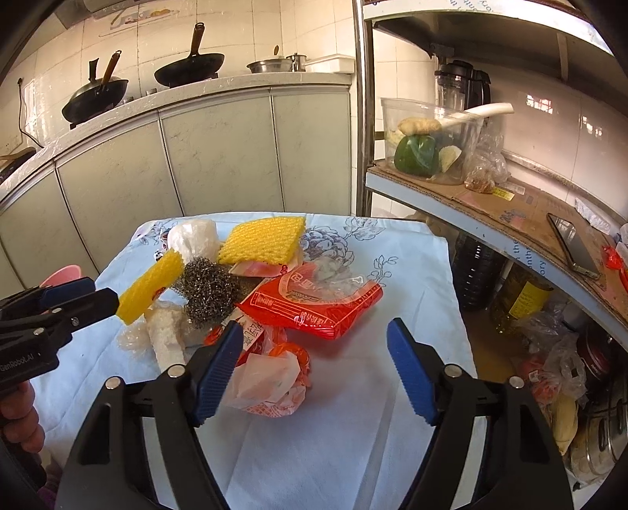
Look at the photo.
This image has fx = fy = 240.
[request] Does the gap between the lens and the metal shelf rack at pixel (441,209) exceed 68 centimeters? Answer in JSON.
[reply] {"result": false}
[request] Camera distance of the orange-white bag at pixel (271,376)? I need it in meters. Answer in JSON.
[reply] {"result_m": 0.128}
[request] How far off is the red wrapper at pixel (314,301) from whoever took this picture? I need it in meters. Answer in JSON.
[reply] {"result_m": 0.171}
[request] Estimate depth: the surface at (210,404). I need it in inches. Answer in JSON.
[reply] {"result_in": 2.7}
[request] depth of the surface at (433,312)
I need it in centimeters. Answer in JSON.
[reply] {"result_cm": 21.5}
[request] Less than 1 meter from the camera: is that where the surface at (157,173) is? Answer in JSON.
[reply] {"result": true}
